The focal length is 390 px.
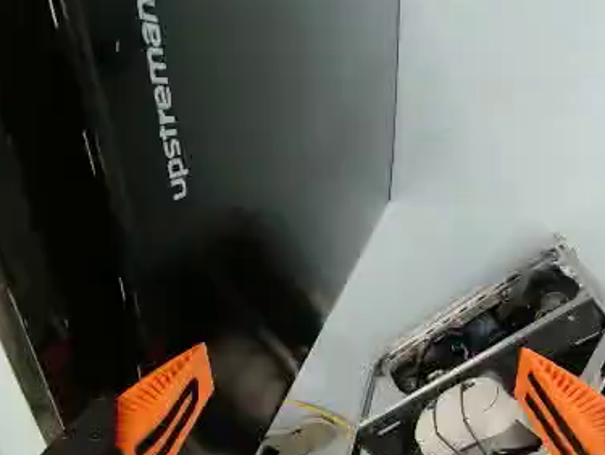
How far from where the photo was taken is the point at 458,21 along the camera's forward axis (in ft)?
2.453

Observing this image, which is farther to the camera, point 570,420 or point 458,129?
point 458,129

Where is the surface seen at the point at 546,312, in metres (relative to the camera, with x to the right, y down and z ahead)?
(0.491, 0.169, 0.700)

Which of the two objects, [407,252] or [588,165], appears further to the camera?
[407,252]

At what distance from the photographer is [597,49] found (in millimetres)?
678

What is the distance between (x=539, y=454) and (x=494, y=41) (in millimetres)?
718

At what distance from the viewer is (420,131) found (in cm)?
82.0

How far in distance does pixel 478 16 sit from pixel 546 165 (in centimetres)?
31.7

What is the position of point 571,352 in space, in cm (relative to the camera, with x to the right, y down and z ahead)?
(40.8, 18.8, 51.2)

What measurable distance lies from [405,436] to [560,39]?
31.14 inches

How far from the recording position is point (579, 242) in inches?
30.13

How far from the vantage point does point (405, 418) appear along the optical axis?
67.9 cm

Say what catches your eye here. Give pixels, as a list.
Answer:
- black fridge door [291, 50]

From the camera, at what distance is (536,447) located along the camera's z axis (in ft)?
1.588

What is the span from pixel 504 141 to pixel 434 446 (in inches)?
23.90

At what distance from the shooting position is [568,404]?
0.118 meters

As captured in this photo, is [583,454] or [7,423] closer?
[583,454]

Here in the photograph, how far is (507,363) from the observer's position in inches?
22.77
